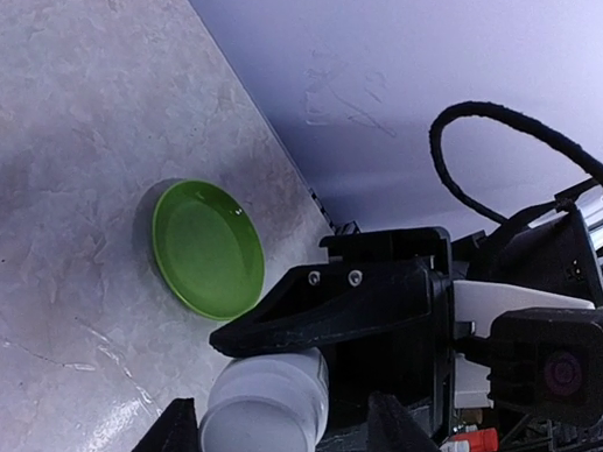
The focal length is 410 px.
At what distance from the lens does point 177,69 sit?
1.617 feet

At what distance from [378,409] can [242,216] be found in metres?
0.39

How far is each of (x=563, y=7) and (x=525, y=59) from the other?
108 mm

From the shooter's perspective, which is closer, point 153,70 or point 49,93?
point 49,93

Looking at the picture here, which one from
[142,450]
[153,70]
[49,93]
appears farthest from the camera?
[153,70]

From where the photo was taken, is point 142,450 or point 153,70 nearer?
point 142,450

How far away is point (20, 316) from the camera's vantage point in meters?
0.24

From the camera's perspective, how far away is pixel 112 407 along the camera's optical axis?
0.906ft

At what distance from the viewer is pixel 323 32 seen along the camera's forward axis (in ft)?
2.02

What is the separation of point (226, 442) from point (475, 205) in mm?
659

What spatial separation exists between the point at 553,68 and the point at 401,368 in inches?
22.88

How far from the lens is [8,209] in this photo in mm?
260

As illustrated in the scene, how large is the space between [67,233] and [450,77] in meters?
0.56

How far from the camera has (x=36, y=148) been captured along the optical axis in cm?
29.6

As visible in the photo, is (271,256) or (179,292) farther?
(271,256)

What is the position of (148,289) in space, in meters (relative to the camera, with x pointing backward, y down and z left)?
(-0.349, 0.058, 0.136)

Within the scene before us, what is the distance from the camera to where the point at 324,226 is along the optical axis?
66.4cm

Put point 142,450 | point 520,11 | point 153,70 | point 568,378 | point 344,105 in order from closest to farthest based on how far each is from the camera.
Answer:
1. point 142,450
2. point 568,378
3. point 153,70
4. point 520,11
5. point 344,105

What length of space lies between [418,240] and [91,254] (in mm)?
265

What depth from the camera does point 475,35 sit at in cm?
54.0

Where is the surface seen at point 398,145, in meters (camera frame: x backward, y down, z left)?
(-0.663, -0.133, -0.161)

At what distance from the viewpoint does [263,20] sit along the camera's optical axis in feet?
2.09

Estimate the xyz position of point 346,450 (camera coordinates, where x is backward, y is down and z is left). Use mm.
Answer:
(-126, 76, -16)
